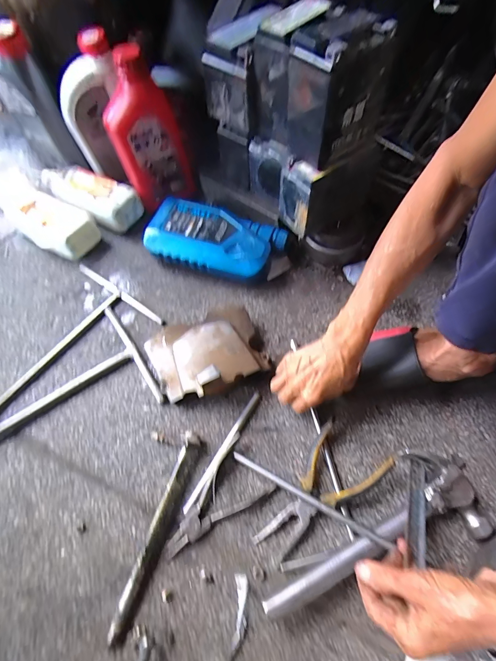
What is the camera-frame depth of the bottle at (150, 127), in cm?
54.7
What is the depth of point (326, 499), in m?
0.397
